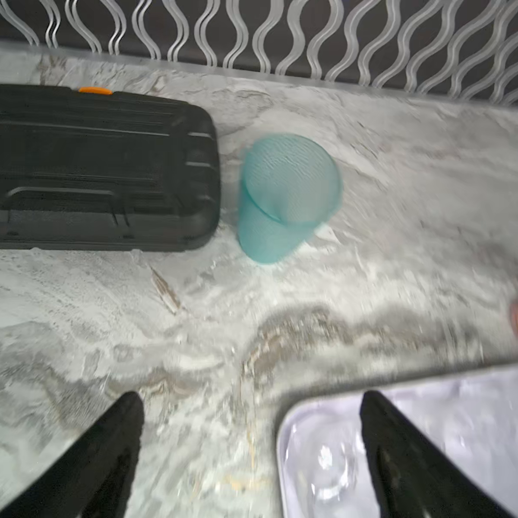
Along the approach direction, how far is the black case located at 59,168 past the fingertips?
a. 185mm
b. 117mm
a. 185mm
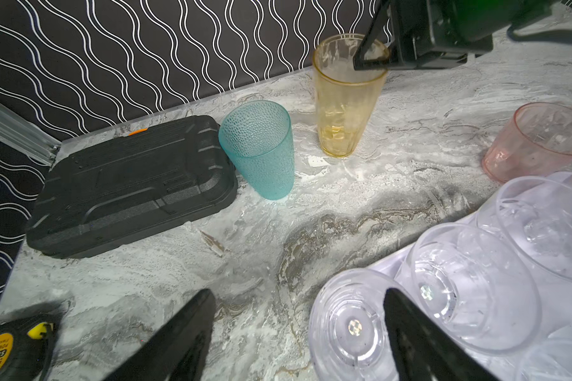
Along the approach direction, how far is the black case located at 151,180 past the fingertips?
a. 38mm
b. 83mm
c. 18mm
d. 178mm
d. 178mm
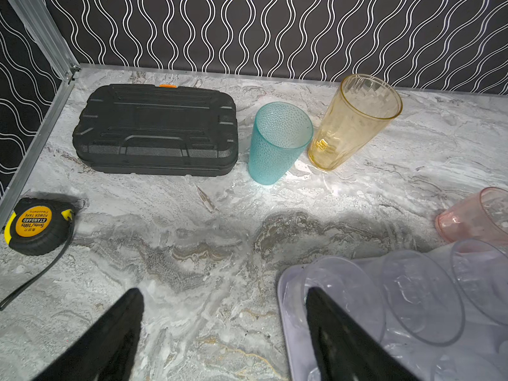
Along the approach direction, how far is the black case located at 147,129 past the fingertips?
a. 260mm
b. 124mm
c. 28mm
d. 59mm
a. 260mm
